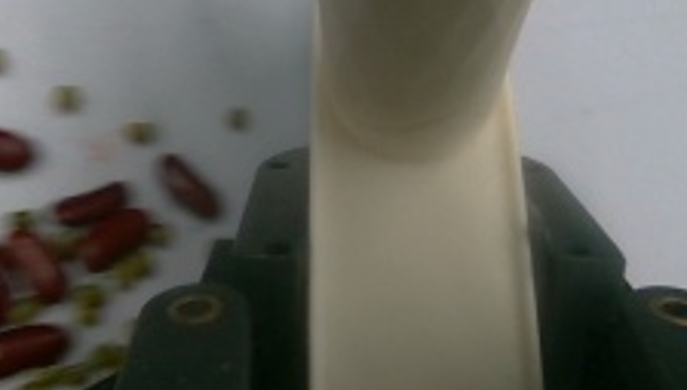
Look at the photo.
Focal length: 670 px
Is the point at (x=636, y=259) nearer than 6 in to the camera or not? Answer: no
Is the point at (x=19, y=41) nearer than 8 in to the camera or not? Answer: yes
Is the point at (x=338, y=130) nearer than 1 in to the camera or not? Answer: no
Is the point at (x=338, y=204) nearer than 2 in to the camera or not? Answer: no
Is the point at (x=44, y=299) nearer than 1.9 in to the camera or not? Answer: no
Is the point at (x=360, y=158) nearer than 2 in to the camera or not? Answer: no
